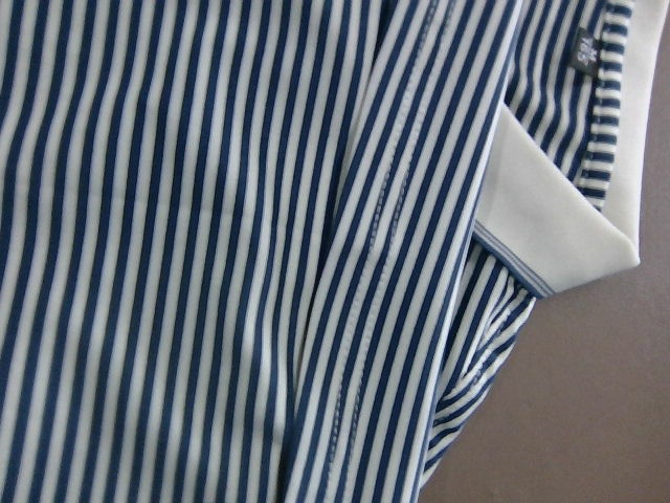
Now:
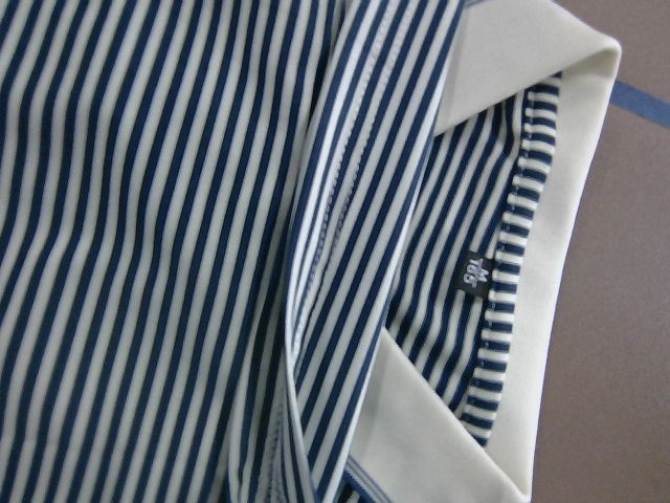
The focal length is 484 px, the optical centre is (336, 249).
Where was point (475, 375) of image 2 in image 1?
[589, 149]
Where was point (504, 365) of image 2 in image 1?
[614, 137]
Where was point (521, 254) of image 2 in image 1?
[625, 34]
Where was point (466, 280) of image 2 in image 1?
[579, 58]
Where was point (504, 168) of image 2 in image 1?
out of view
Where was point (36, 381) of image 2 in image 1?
[208, 155]
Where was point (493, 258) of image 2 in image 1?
[600, 39]
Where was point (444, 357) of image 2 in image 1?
[560, 134]
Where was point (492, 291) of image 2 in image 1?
[601, 70]
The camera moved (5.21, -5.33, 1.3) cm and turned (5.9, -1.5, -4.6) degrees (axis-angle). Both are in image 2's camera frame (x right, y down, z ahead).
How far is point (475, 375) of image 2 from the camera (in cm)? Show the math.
In image 1: (589, 149)
Lens distortion: small
With the camera's turn undone = (589, 149) rotated by (-5.9, 1.5, 4.6) degrees = (607, 220)
Shift in y = 220 - 375 = -155 px
Pixels from centre = 220 - 249 = -29 px
Depth = (focal length * move down - pixels from centre * move ahead) / shift = (484 * (-5.33) - (-29) * 1.3) / (-155) = (-2579.72 - (-37.7)) / (-155) = -2542.02 / (-155) = 16.4 cm
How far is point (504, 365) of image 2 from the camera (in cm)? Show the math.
In image 1: (614, 137)
Lens distortion: small
With the camera's turn undone = (614, 137) rotated by (-5.9, 1.5, 4.6) degrees = (633, 210)
Shift in y = 210 - 365 = -155 px
Pixels from centre = 210 - 249 = -39 px
Depth = (focal length * move down - pixels from centre * move ahead) / shift = (484 * (-5.33) - (-39) * 1.3) / (-155) = (-2579.72 - (-50.7)) / (-155) = -2529.02 / (-155) = 16.3 cm
